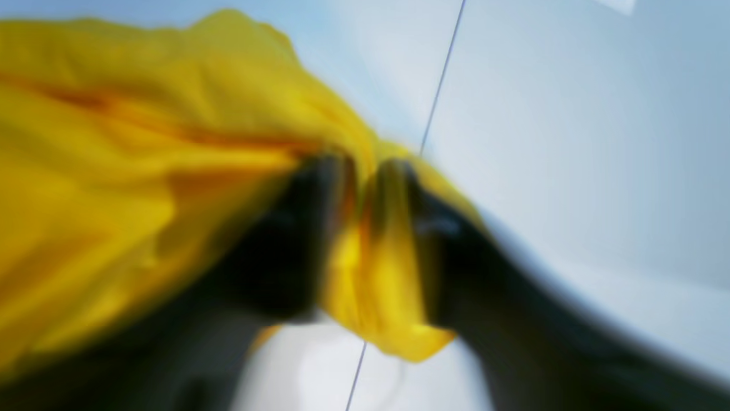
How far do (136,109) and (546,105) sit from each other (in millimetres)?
243

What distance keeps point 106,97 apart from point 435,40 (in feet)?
0.592

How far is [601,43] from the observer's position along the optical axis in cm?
27.2

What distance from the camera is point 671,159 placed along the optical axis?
293 mm

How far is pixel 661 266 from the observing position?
297 mm

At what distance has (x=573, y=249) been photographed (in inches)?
10.88

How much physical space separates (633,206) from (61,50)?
35.8cm

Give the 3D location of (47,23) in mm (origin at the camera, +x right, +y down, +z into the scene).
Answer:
(-151, -86, 186)

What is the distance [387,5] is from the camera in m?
0.234

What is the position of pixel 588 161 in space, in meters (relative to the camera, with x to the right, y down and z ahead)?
(0.156, -0.030, 0.275)

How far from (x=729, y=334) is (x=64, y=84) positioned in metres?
0.489

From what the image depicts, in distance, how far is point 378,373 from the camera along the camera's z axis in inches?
9.69

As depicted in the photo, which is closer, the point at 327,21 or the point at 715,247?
the point at 327,21

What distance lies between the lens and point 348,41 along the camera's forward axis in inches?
9.05

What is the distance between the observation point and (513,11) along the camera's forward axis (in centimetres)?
25.4

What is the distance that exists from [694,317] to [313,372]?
304 millimetres

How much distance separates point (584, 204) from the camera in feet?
0.907

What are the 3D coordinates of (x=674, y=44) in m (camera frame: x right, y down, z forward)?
(0.226, -0.117, 0.288)

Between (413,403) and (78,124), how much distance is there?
24.3 cm

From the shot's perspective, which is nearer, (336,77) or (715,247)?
(336,77)
